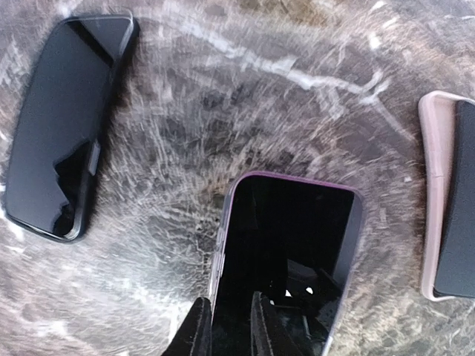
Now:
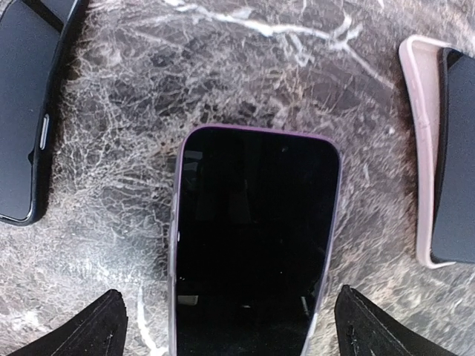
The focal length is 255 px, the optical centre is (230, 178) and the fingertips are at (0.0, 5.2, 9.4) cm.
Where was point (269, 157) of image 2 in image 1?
[305, 203]
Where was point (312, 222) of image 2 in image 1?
[336, 258]
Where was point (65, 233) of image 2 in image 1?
[108, 254]
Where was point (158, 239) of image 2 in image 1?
[198, 266]
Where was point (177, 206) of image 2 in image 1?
[223, 240]
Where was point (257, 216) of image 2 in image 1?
[289, 253]
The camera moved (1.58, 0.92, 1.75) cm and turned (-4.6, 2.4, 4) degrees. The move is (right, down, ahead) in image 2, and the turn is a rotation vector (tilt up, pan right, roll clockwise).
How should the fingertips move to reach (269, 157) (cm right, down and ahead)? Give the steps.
Match in image 1: (305, 203)
Lens distortion: too large to triangulate
Depth ≈ 10.5 cm
Right of the camera = (x - centre x) · depth / focal length = (269 - 230) · 10.5 / 255 = 1.6 cm
Down from the camera = (y - centre y) · depth / focal length = (157 - 178) · 10.5 / 255 = -0.9 cm
From the fingertips = (right, down, depth) - fingertips = (1.6, -0.9, 10.5) - (0.0, 5.2, 9.4) = (1.6, -6.1, 1.1) cm
Would closing now pinch that exact spot? no
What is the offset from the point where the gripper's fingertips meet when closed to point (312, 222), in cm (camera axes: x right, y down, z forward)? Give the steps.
Match in image 1: (336, 258)
Lens distortion: too large to triangulate
Depth ≈ 10.8 cm
Right of the camera = (x - centre x) · depth / focal length = (312 - 230) · 10.8 / 255 = 3.5 cm
Down from the camera = (y - centre y) · depth / focal length = (222 - 178) · 10.8 / 255 = 1.9 cm
From the fingertips = (right, down, depth) - fingertips = (3.5, 1.9, 10.8) - (0.0, 5.2, 9.4) = (3.5, -3.3, 1.4) cm
Would closing now pinch that exact spot? no
